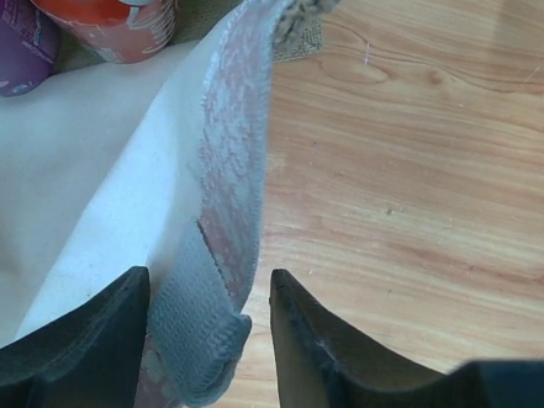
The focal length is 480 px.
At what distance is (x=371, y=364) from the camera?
7.9cm

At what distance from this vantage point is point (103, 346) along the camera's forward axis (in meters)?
0.093

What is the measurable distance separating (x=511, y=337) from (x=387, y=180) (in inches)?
5.68

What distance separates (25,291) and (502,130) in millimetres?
319

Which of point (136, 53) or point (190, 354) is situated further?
point (136, 53)

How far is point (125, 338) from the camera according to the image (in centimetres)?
11.3

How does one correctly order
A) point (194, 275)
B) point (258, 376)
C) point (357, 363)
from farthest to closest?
point (258, 376) → point (194, 275) → point (357, 363)

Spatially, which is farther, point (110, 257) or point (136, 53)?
point (136, 53)

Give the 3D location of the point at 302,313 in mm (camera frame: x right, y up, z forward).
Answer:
(7, -24, 105)

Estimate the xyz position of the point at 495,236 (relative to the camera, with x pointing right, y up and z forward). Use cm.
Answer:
(14.9, -2.2, 33.5)

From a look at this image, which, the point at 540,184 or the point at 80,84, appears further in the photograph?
the point at 540,184

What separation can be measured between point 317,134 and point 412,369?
0.240 meters

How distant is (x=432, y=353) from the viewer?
33.6 cm

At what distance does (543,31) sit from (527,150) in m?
0.076

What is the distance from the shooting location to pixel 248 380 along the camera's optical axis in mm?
316

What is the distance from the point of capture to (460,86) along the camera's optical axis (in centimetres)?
31.9

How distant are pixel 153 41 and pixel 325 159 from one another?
12.7cm

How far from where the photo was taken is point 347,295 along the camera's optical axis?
32.1 cm

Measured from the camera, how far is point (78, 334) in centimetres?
8.9

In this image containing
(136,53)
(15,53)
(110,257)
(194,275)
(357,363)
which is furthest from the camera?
(136,53)

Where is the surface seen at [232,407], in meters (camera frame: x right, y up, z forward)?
(-0.027, -0.136, 0.316)

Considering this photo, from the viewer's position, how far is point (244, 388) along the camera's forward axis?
12.43 inches

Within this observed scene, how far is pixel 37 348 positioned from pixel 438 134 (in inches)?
11.39
